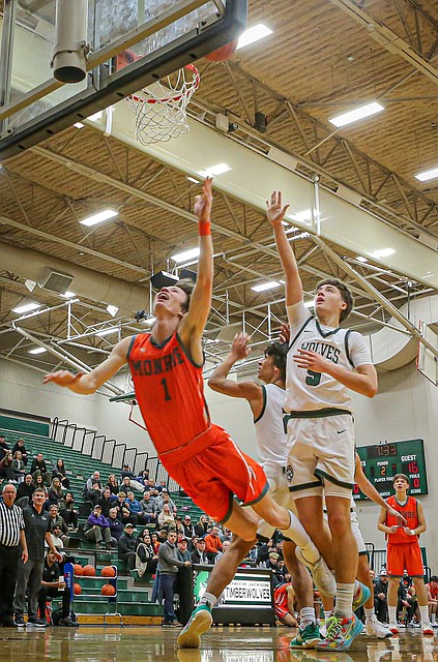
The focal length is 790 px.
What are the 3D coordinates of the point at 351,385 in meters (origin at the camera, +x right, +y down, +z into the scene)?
(0.80, 0.33, 4.77)

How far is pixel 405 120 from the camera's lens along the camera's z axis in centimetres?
1666

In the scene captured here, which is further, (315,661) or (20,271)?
(20,271)

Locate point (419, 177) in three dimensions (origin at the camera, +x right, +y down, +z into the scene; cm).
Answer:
(481, -368, 1889)

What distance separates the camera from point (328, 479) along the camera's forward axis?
194 inches

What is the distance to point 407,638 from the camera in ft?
23.9

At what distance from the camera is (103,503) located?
20.3 m

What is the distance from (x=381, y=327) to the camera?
88.1ft

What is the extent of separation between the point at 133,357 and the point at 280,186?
32.8ft

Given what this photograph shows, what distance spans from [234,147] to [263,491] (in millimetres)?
9540

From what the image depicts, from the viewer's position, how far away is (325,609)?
5.33 m

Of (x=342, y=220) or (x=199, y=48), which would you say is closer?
(x=199, y=48)

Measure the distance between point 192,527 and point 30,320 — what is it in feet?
38.5

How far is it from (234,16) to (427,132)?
13.3m

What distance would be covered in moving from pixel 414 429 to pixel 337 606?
2168 cm

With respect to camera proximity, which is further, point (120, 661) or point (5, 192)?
point (5, 192)

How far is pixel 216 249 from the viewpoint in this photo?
2294cm

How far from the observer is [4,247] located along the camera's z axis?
20.9 meters

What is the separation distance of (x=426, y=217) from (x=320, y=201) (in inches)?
265

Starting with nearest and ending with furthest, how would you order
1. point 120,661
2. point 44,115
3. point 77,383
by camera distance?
point 120,661, point 77,383, point 44,115

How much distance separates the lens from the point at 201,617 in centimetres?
450

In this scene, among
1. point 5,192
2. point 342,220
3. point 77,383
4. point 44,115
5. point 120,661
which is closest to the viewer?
point 120,661

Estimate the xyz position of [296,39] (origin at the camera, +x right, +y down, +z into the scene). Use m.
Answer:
(1.40, -5.24, 14.19)
